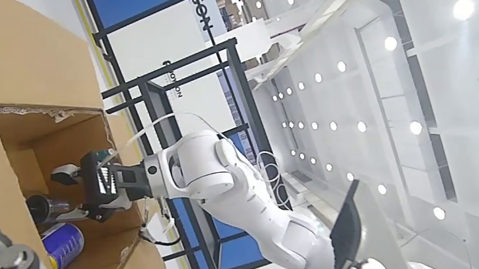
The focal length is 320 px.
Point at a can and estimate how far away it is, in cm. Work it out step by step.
Pixel: (63, 241)
Opposite edges: (56, 224), (71, 261)
Apparent size = √((71 − 56)² + (261 − 224)²) = 40 px
Actual size ≈ 6.5 cm
Distance = focal length × actual size / apparent size = 320 × 6.5 / 40 = 52.0 cm
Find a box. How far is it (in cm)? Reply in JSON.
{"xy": [43, 114], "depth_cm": 39.5}
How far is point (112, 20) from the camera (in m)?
3.172
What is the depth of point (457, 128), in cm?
422.7
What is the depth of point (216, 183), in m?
0.490
